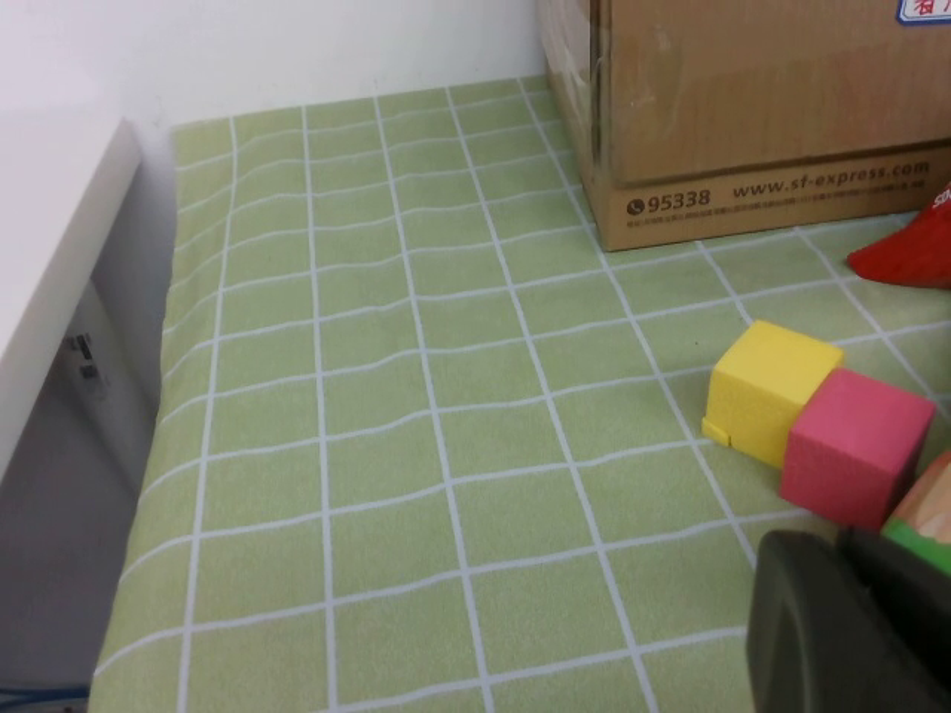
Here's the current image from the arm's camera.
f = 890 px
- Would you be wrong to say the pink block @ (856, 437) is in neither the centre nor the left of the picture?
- No
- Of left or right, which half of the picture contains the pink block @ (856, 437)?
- Right
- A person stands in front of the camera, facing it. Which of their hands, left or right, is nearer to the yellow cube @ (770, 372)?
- Left
